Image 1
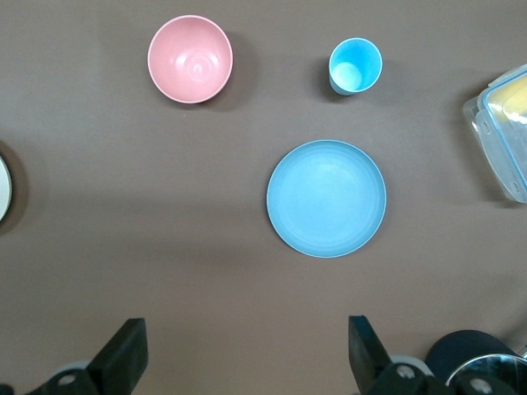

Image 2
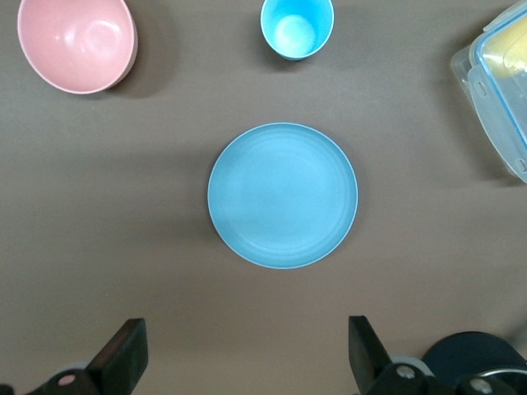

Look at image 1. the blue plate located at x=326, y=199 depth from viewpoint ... 59.2 cm
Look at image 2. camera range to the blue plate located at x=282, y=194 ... 47.5 cm
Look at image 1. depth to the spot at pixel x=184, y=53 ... 57.2 cm
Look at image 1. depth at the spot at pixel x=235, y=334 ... 63.0 cm
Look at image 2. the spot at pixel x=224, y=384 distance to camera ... 54.9 cm
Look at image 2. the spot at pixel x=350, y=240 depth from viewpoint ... 48.6 cm
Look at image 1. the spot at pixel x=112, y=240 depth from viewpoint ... 63.1 cm
